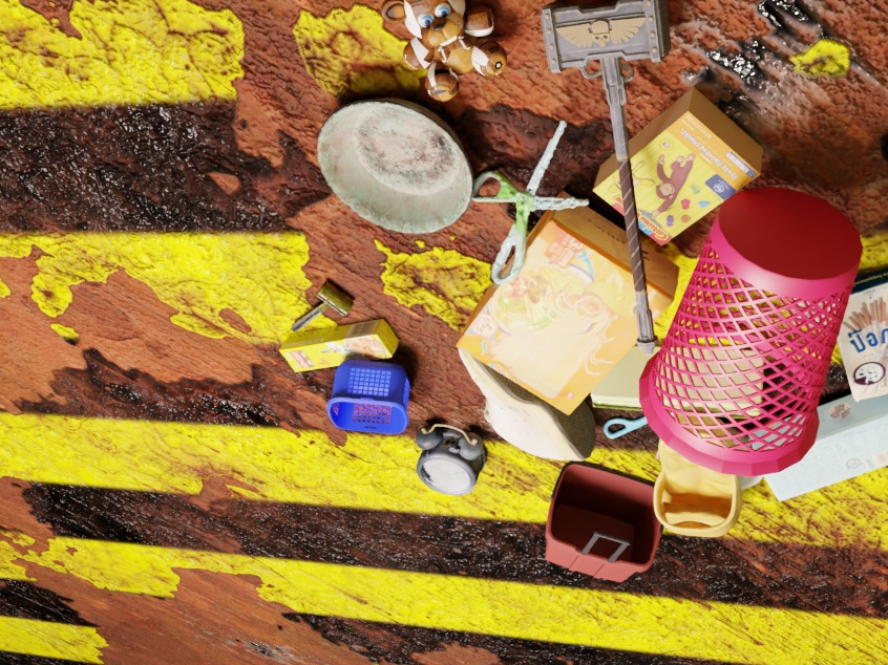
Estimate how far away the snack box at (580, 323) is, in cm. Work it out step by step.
Edges: (622, 228), (508, 380)
Actual size across the view ≈ 19.2 cm
Size in pixels = √((622 − 508)² + (380 − 228)²) = 190 px
Focal length ≈ 960 px
Depth = focal length × actual size ÷ size in pixels = 960 × 19.2 ÷ 190 = 97.0 cm
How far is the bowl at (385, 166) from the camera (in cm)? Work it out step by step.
Edges: (318, 165), (469, 165)
Actual size across the view ≈ 14.7 cm
Size in pixels = 469 − 318 = 151 px
Depth = focal length × actual size ÷ size in pixels = 960 × 14.7 ÷ 151 = 93.5 cm
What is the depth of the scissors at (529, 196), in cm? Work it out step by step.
Edges: (563, 120), (497, 284)
Actual size across the view ≈ 16.5 cm
Size in pixels = √((563 − 497)² + (284 − 120)²) = 177 px
Depth = focal length × actual size ÷ size in pixels = 960 × 16.5 ÷ 177 = 89.5 cm
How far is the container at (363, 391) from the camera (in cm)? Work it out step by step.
Edges: (328, 400), (408, 400)
Actual size across the view ≈ 9.7 cm
Size in pixels = 408 − 328 = 80 px
Depth = focal length × actual size ÷ size in pixels = 960 × 9.7 ÷ 80 = 116.4 cm
